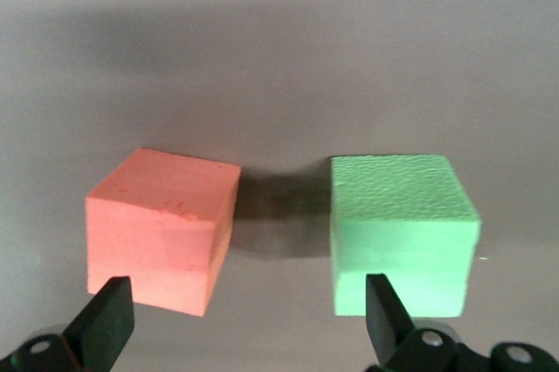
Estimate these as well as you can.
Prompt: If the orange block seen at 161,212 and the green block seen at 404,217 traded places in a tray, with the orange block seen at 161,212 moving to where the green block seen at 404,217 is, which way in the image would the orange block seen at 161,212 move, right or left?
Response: right

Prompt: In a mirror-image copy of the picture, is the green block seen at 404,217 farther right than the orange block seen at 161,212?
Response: no

